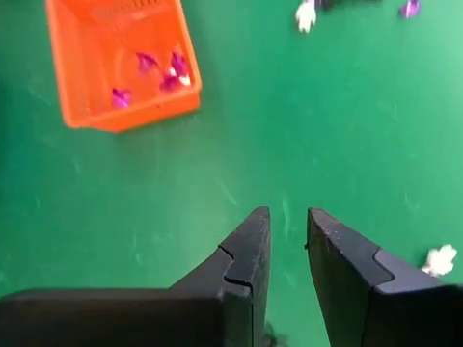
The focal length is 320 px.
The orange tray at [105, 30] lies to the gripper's left.
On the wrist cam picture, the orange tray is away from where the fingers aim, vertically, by 81 mm up.
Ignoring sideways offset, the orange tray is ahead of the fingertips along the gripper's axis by 263 mm.
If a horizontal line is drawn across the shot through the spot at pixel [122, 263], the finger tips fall above it.
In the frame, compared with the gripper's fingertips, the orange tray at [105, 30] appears higher.
